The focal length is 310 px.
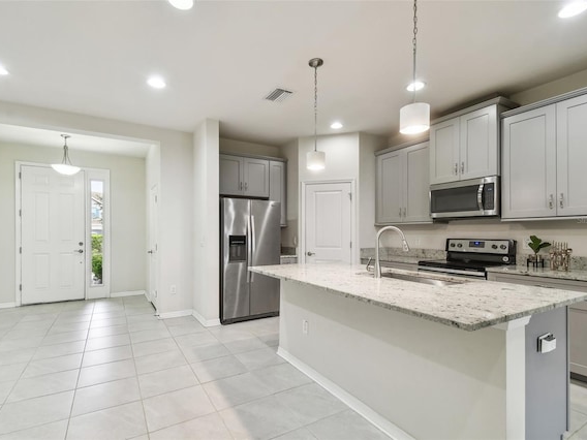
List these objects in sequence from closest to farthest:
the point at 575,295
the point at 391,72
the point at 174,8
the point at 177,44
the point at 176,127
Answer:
the point at 575,295 < the point at 174,8 < the point at 177,44 < the point at 391,72 < the point at 176,127

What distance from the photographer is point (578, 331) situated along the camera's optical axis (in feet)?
8.38

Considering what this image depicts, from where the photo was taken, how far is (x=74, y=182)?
5.46m

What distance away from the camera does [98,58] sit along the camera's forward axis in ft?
8.44

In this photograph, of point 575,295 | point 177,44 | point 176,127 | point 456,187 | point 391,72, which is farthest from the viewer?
point 176,127

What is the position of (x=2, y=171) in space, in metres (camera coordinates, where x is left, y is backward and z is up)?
(4.70, -4.85, 0.78)

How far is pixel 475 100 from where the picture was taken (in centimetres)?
355

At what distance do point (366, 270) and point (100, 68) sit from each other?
2.97 metres

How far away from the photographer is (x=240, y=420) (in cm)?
205

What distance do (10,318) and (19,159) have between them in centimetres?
256

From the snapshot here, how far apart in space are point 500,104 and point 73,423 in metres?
4.54

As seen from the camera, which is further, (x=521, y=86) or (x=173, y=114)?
(x=173, y=114)

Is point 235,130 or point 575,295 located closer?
point 575,295

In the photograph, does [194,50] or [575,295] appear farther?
[194,50]

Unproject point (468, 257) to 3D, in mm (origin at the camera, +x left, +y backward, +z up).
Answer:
(-2085, -3784, -450)

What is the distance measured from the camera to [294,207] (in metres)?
5.11

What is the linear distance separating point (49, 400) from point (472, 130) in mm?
4597

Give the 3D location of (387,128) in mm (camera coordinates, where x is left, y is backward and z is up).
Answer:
(-1350, -4557, 1328)

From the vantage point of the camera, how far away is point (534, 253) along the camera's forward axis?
10.4ft

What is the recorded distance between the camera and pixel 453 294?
1663 mm

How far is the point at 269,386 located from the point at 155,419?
0.85 m

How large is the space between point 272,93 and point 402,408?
302 cm

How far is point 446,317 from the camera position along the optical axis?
1.24 meters
